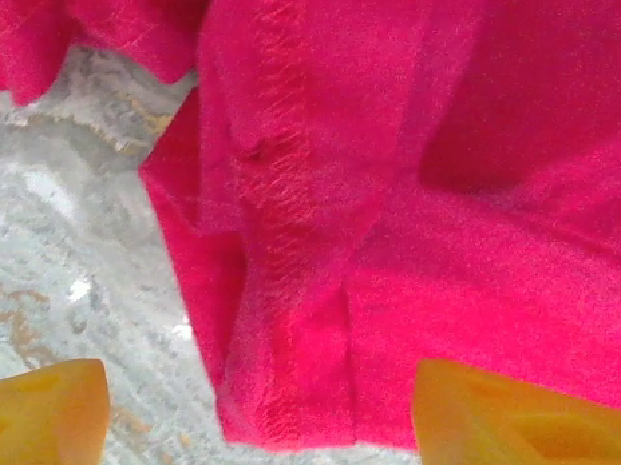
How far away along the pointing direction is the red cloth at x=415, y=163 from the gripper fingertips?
Around 47 mm to go.
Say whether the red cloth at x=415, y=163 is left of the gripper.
no
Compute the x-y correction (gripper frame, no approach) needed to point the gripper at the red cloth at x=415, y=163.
It's 37 mm right and 24 mm up.
